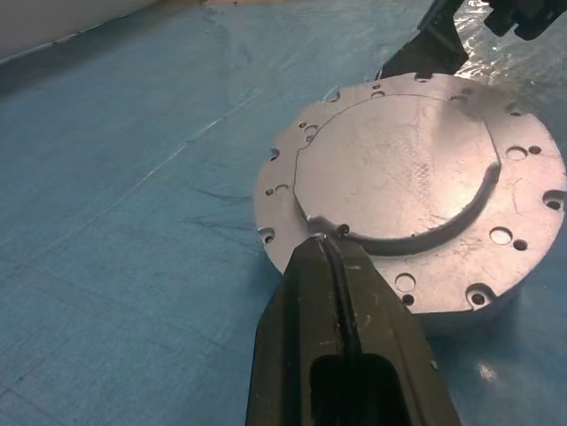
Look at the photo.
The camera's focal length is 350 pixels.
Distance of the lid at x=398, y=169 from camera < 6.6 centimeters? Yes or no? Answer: No
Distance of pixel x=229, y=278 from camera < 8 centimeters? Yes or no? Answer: No
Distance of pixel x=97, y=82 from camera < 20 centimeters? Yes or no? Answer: No
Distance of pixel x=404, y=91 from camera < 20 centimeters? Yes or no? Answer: Yes
